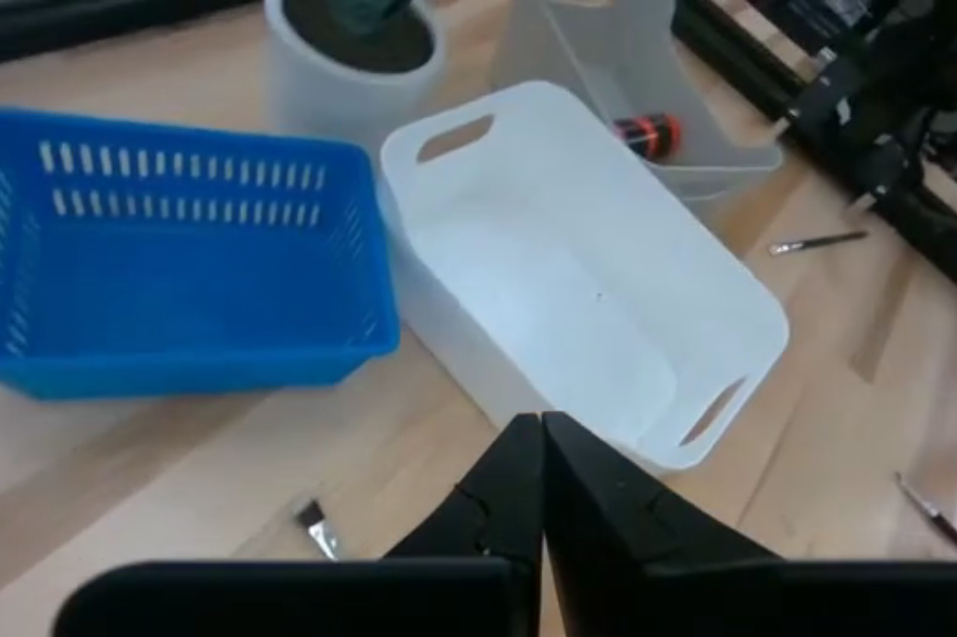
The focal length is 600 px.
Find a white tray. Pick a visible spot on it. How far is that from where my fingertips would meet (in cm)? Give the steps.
Where the fingertips would meet: pixel (547, 440), depth ≈ 11.0 cm
White tray: pixel (585, 303), depth ≈ 36.7 cm
Forward = object depth − fingertip depth = 36.7 − 11.0 = 25.7 cm
Right of the fingertips ≈ 4.7 cm
Down from the fingertips ≈ -3.9 cm
Distance = √(forward² + right² + down²) = √(25.7² + 4.7² + (-3.9)²) = 26.4 cm
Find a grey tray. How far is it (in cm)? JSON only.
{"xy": [636, 100], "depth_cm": 48.9}
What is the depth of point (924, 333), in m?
0.499
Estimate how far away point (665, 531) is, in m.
0.064
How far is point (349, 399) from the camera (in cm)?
28.7
